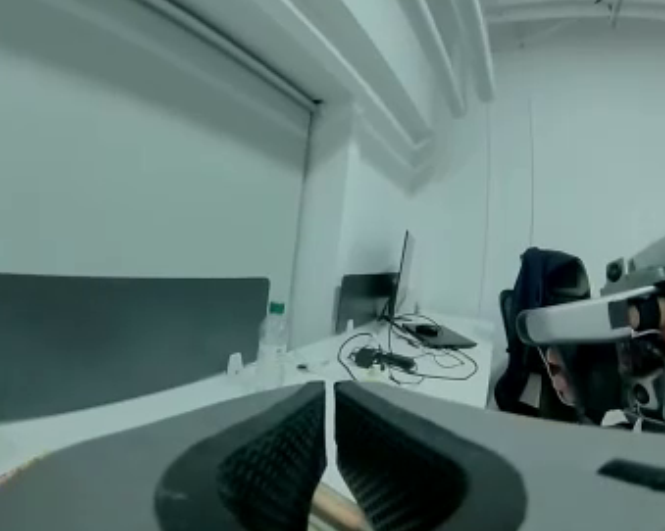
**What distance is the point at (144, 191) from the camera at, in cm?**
Roughly 71.7 centimetres from the viewpoint.

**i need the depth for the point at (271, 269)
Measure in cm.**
Close to 120.8 centimetres.

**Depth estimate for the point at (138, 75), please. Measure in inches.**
24.6 inches, roughly.

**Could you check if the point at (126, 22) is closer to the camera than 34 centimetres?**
No

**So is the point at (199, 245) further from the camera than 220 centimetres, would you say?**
No

